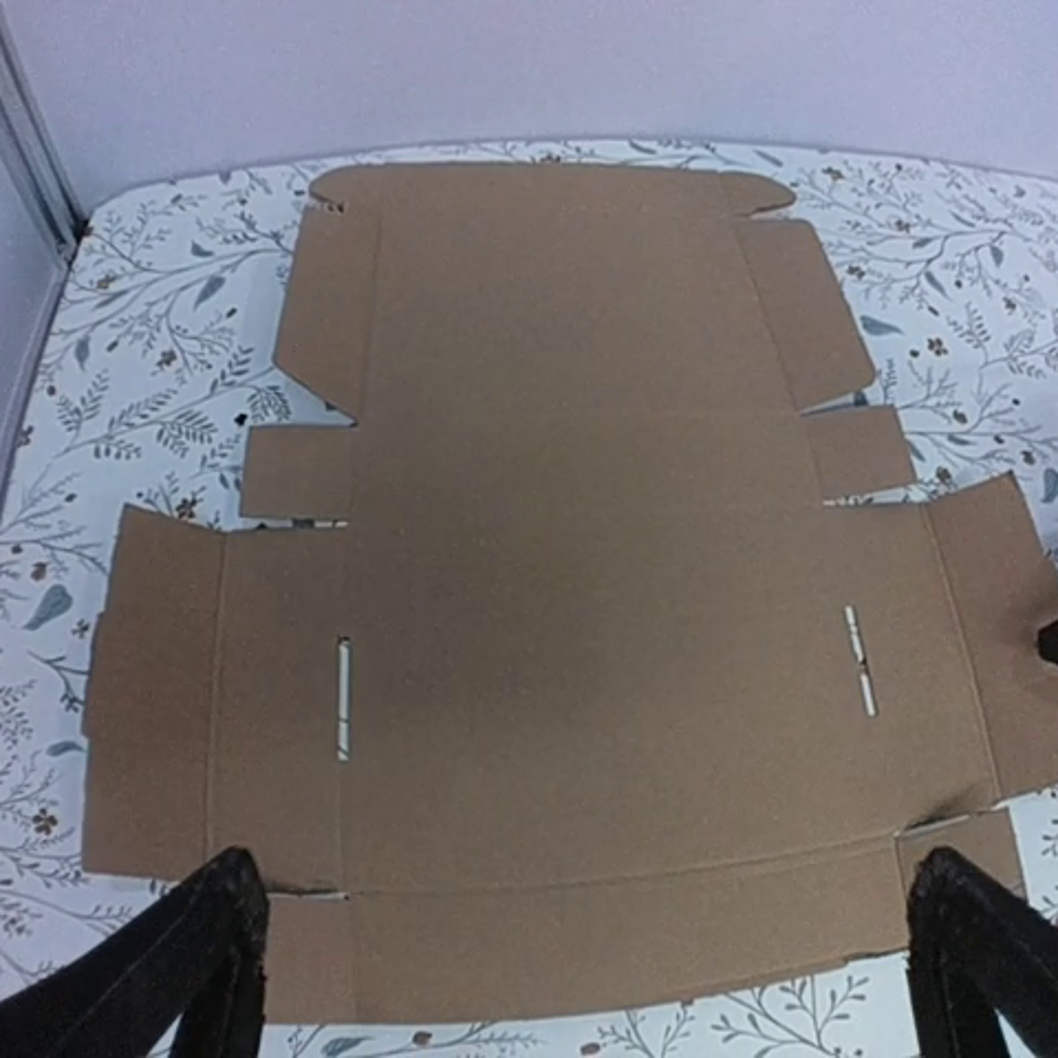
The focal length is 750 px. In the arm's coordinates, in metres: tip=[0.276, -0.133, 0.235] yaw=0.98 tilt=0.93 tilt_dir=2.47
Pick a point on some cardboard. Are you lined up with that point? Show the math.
Cardboard: at (624, 787)
Going straight down, the gripper lands at: (529, 896)
Error right in the image ≈ 0.041 m
Error up in the image ≈ 0.049 m
Image right, in the arm's axes = (cos(yaw), sin(yaw)) = (cos(0.98), sin(0.98)) = (0.557, 0.830)
Image up, in the arm's axes = (-sin(yaw), cos(yaw)) = (-0.830, 0.557)
Move = error right × image right + error up × image up = 0.041 × (0.557, 0.830) + 0.049 × (-0.830, 0.557) = (-0.018, 0.061) m
Target = tip + move = (0.276, -0.133) + (-0.018, 0.061) = (0.258, -0.072) m
Distance to move = √((-0.018)² + 0.061²) = 0.064 m
Lined up (within 0.02 m)? 0.064 ≥ 0.02, so no
